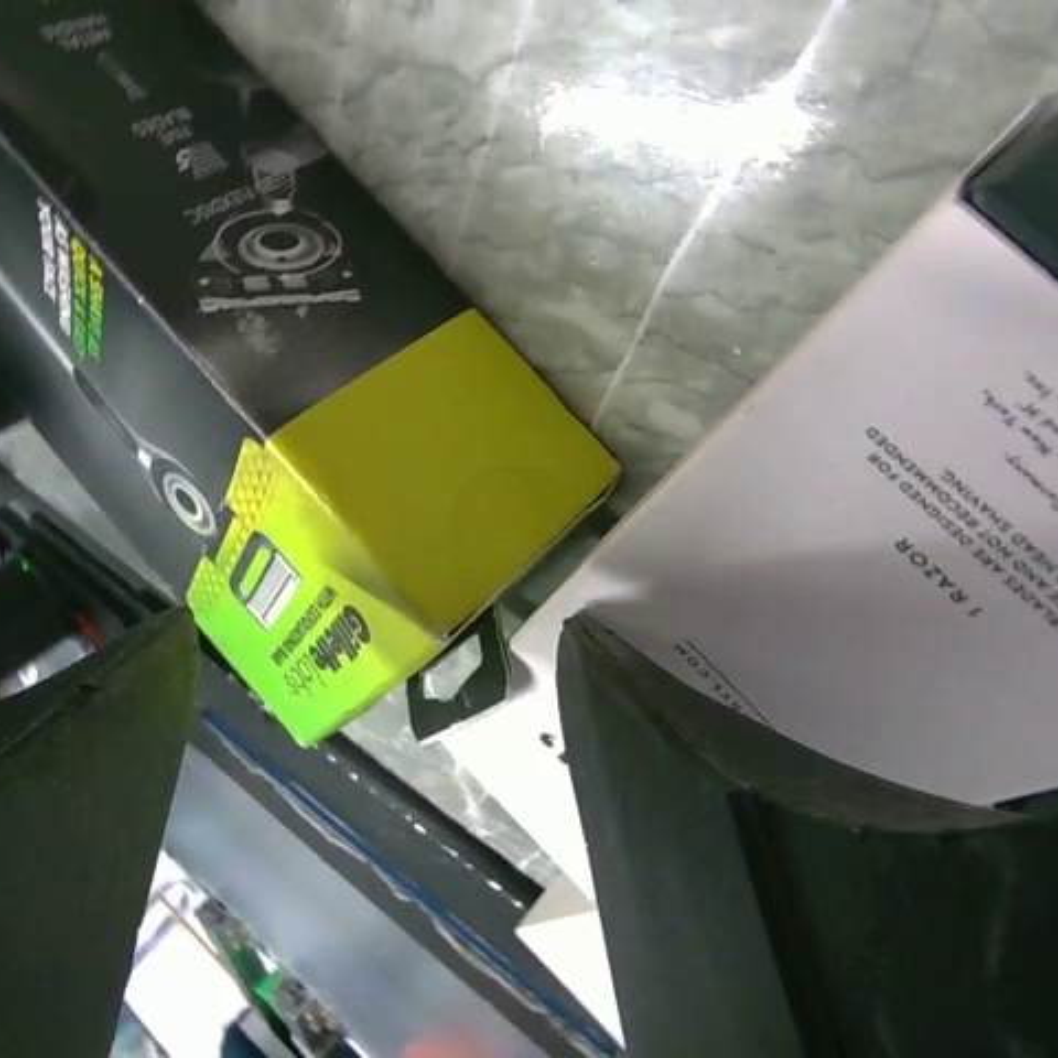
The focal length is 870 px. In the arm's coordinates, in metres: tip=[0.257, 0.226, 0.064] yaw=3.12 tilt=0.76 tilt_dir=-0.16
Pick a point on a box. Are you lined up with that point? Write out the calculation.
Box: pixel (95, 188)
Spot straight below the gripper: (384, 623)
Gap right in the picture ~ -0.074 m
Gap up in the picture ~ 0.053 m
Picture right, in the arm's axes = (cos(yaw), sin(yaw)) = (cos(3.12), sin(3.12)) = (-1.000, 0.022)
Picture up, in the arm's axes = (-sin(yaw), cos(yaw)) = (-0.022, -1.000)
Move = gap right * picture right + gap up * picture up = -0.074 * (-1.000, 0.022) + 0.053 * (-0.022, -1.000) = (0.073, -0.055) m
Goal = tip + move = (0.257, 0.226) + (0.073, -0.055) = (0.330, 0.171) m
Length of the move = sqrt(0.073**2 + (-0.055)**2) = 0.091 m
Lined up (within 0.02 m)? 0.091 >= 0.02, so no
